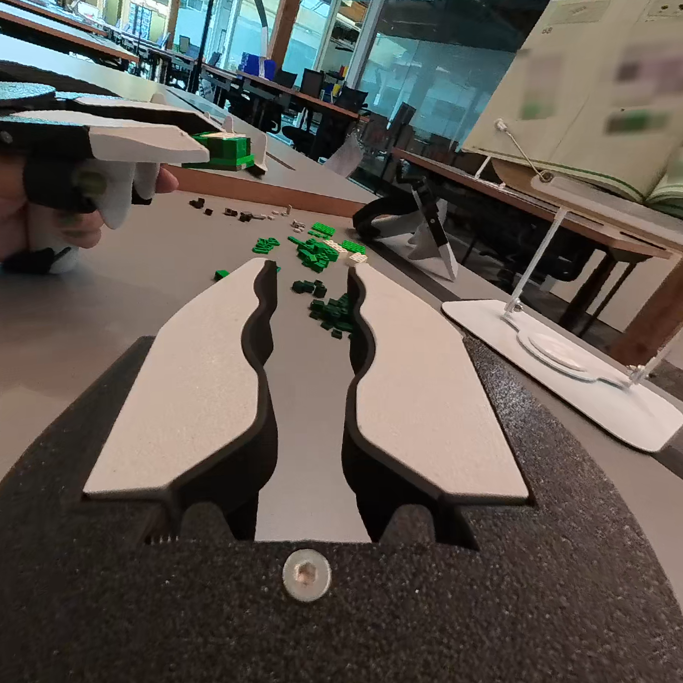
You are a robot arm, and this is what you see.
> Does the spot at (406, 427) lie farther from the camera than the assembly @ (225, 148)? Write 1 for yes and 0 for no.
0
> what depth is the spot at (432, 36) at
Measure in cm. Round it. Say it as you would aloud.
four hundred forty-eight centimetres
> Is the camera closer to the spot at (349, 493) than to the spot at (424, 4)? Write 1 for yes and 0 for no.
1
